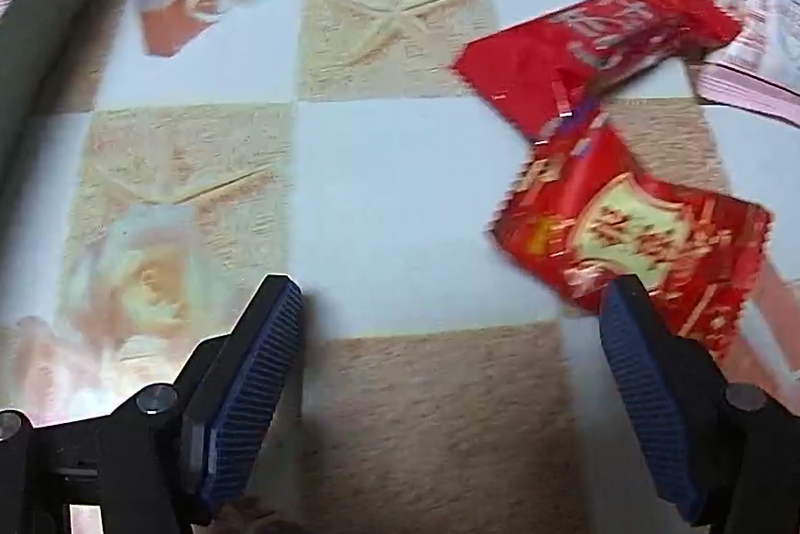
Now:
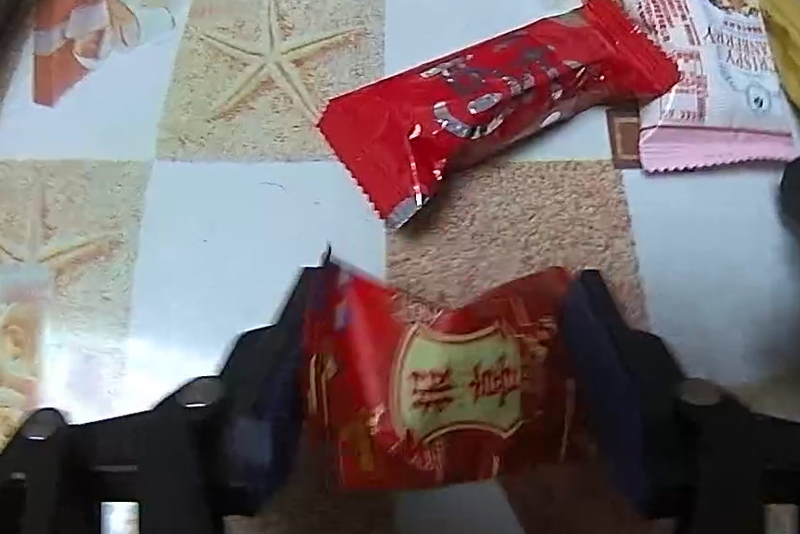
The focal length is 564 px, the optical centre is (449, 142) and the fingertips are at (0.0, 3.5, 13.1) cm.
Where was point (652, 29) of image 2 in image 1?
out of view
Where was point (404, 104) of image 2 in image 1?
[542, 43]
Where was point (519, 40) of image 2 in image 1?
out of view
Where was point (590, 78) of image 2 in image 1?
[678, 29]
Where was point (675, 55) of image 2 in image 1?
[747, 15]
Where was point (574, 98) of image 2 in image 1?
[666, 45]
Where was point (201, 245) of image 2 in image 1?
[360, 173]
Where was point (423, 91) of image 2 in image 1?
[556, 33]
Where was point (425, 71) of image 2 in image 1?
[548, 19]
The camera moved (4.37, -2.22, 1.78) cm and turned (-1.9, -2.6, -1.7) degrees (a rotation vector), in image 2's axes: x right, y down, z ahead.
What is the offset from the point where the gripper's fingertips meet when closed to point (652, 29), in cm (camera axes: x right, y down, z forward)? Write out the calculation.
Match in image 1: out of view, so can't triangulate
Depth by eye ≈ 15.5 cm
Right of the camera ≈ 5.9 cm
Down from the camera ≈ -3.3 cm
From the fingertips = (right, down, depth) - fingertips = (5.9, -3.3, 15.5) - (0.0, 3.5, 13.1) = (5.9, -6.8, 2.4) cm
Between the fingers? no
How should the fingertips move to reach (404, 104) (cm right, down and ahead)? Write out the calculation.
Match in image 1: (542, 43)
Lens distortion: small
Without the rotation = (542, 43) rotated by (1.9, 2.6, 1.7) degrees = (572, 26)
Parallax in x = 572 - 404 = 168 px
Pixels from centre = 572 - 449 = 123 px
Depth = (focal length × move right - pixels from centre × move ahead) / parallax = (564 × 4.37 - 123 × 1.78) / 168 = (2464.68 - 218.94) / 168 = 2245.74 / 168 = 13.4 cm
Right of the camera = (x - centre x) × depth / focal length = (404 - 449) × 13.4 / 564 = -1.1 cm
Down from the camera = (y - centre y) × depth / focal length = (104 - 142) × 13.4 / 564 = -0.9 cm
From the fingertips = (right, down, depth) - fingertips = (-1.1, -0.9, 13.4) - (0.0, 3.5, 13.1) = (-1.1, -4.4, 0.3) cm
Between the fingers? no
